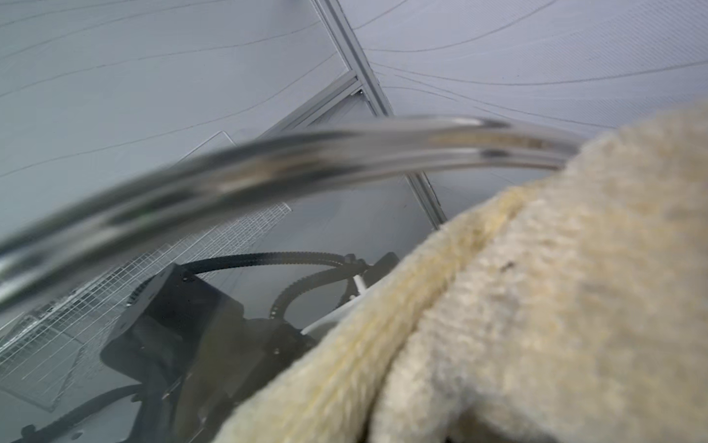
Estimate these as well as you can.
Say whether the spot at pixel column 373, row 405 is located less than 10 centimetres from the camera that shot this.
Yes
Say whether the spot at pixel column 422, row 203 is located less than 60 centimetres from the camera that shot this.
No
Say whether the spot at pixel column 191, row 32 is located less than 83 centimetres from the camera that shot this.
Yes
